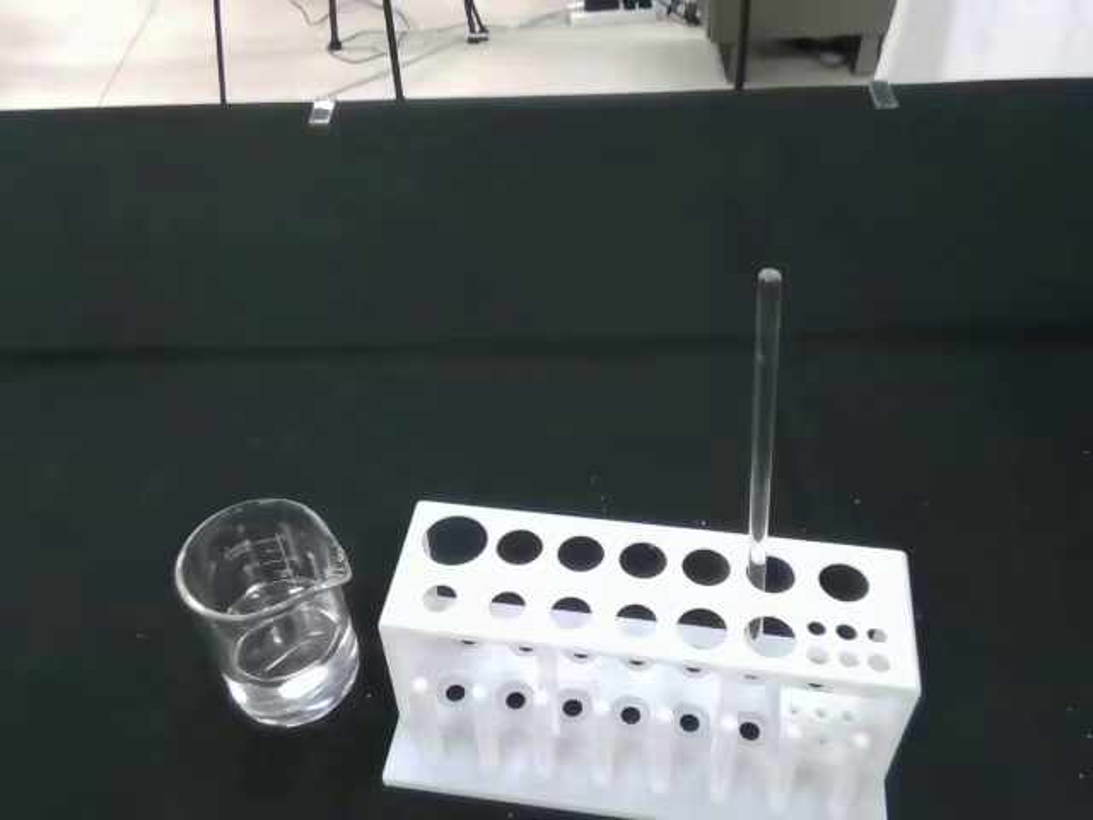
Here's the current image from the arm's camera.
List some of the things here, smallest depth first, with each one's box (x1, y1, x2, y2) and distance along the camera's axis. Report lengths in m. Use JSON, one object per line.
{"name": "glass stirring rod", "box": [748, 268, 782, 591], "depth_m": 0.361}
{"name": "white test tube rack", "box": [379, 502, 921, 820], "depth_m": 0.519}
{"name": "clear glass beaker", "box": [176, 499, 359, 726], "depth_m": 0.520}

